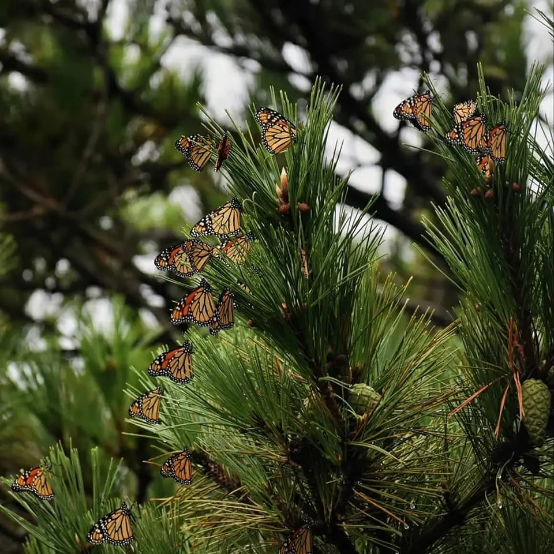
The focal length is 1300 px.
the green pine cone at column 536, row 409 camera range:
4 ft.
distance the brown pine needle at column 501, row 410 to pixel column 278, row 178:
1 ft.
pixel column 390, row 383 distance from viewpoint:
4 ft.
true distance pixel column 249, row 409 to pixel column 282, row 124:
1 ft.
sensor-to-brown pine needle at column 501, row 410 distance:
4 ft.
